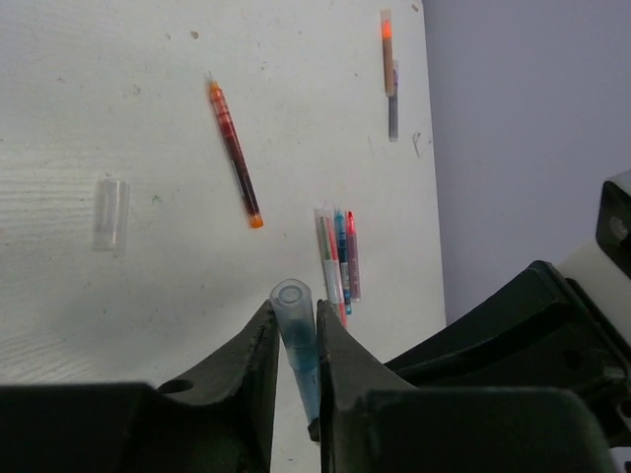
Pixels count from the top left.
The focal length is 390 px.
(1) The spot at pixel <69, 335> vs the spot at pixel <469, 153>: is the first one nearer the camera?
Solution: Yep.
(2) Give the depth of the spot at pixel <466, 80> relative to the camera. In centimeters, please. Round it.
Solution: 71 cm.
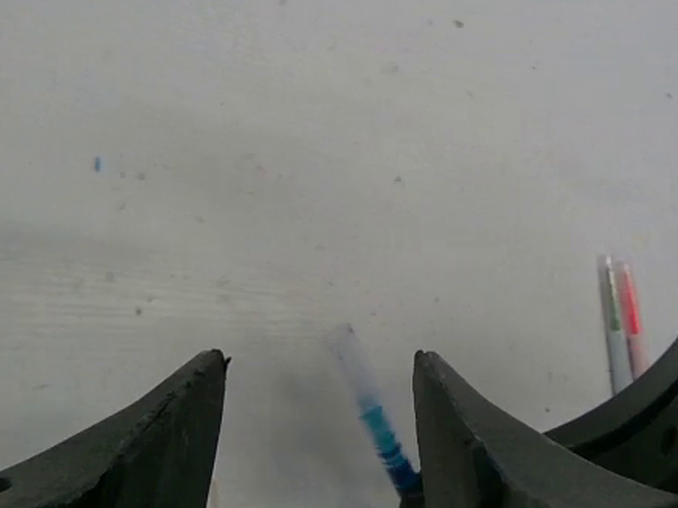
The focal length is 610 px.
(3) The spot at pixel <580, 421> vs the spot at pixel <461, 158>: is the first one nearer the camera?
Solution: Yep.
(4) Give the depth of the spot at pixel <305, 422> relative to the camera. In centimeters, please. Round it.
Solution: 28 cm.
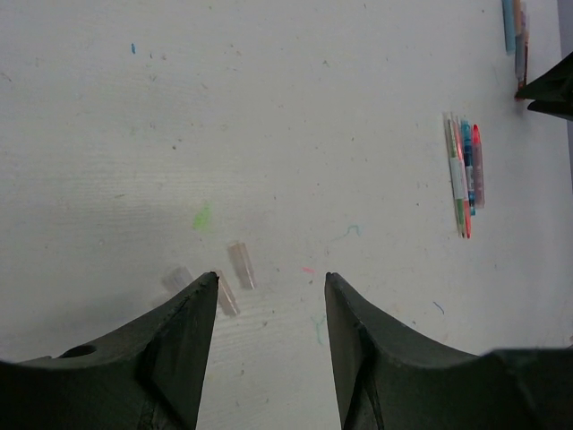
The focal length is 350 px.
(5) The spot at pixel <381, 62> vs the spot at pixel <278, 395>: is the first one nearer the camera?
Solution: Nope.
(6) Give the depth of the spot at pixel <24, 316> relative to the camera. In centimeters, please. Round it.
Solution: 18 cm.
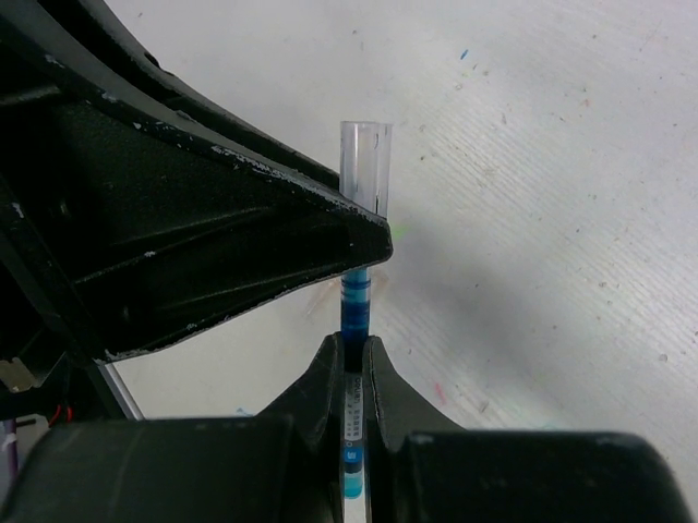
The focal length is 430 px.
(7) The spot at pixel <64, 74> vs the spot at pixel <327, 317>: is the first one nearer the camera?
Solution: Yep.
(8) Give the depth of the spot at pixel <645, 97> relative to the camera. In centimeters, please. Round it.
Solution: 21 cm.
